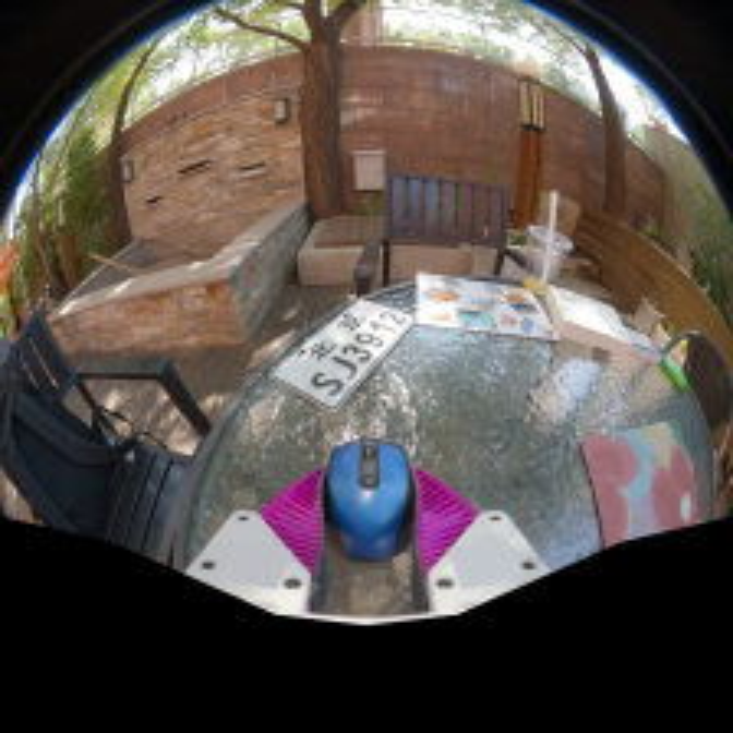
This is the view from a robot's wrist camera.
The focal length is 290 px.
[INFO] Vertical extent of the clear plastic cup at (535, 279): 110 mm.
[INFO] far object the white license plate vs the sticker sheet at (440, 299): The sticker sheet.
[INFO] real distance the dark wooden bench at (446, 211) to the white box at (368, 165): 2074 mm.
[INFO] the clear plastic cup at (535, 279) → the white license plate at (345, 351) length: 364 mm.
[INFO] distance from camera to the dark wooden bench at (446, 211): 899 mm.
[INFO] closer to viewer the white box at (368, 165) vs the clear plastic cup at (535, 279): The clear plastic cup.
